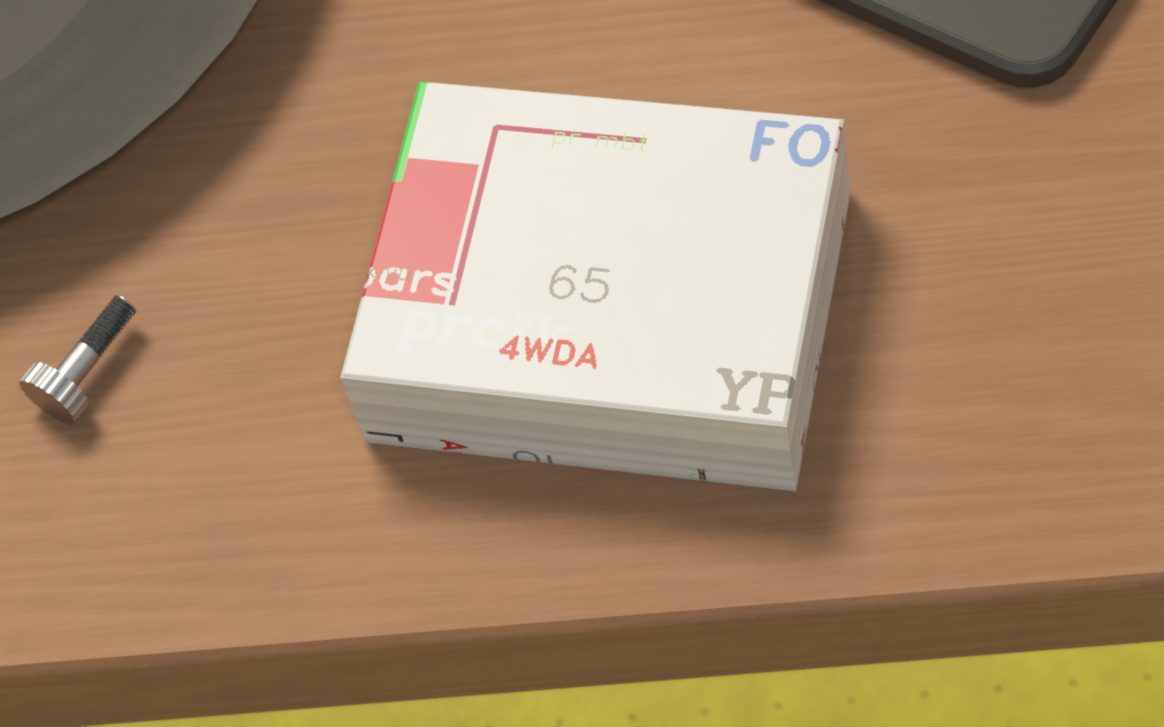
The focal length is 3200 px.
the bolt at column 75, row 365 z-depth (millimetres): 665
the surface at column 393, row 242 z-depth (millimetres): 648
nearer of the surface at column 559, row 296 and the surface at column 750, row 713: surface at column 559, row 296
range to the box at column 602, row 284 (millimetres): 637
